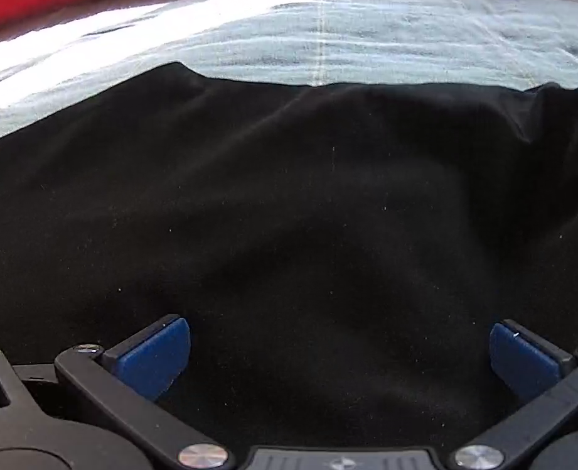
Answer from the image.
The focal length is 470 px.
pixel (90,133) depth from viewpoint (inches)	10.0
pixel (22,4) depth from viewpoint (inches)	25.1
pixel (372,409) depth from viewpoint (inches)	5.1
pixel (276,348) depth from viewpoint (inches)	5.9
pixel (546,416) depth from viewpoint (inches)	2.5
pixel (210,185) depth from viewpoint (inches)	8.3
